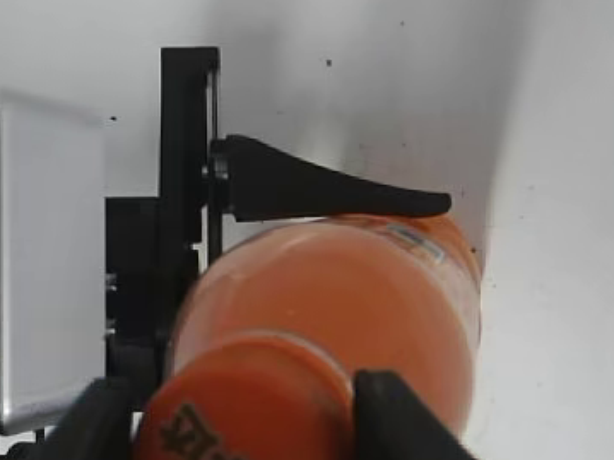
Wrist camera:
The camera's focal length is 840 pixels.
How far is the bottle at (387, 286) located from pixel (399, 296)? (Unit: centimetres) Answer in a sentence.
A string stretched from the bottle at (387, 286) to pixel (399, 296) would measure 0.3 cm.
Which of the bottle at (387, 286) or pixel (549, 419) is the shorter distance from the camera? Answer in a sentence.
Of pixel (549, 419) and the bottle at (387, 286), the one nearer the lens is the bottle at (387, 286).
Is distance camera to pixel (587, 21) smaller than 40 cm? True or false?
true
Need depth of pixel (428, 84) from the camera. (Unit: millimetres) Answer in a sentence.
In this image, the depth of pixel (428, 84) is roughly 328 mm.
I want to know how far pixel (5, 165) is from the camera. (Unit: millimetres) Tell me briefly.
The z-distance from the camera to pixel (5, 165) is 169 mm.
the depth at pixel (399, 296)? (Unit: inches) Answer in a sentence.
From where the picture was taken, pixel (399, 296) is about 6.0 in away.
